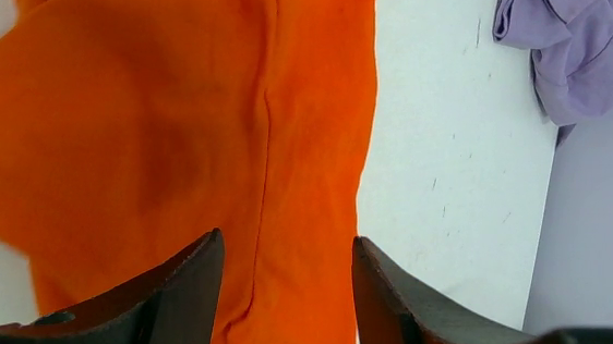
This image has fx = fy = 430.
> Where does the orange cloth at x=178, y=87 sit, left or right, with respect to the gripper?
left
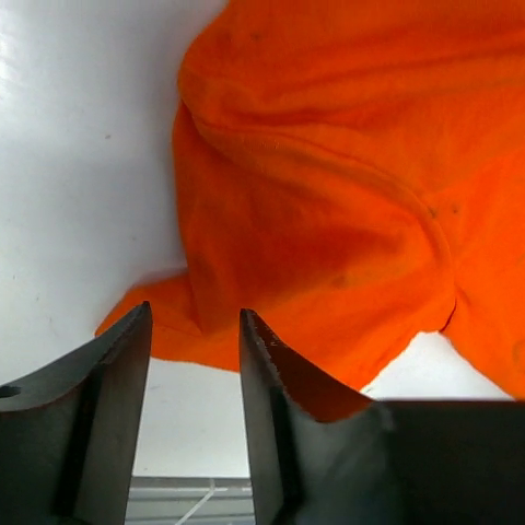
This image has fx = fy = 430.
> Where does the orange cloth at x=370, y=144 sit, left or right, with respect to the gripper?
right
